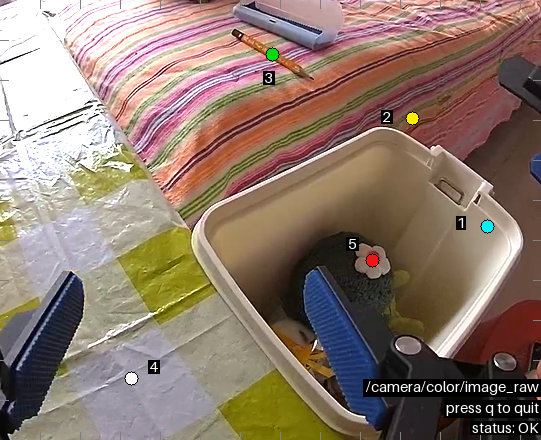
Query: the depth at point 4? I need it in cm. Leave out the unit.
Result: 16.6
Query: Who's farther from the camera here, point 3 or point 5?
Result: point 3
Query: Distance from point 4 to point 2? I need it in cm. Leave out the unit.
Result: 52.6
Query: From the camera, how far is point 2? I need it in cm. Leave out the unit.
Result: 53.4
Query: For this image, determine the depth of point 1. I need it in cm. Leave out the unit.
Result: 27.0
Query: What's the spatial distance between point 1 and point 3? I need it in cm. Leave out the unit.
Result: 29.5
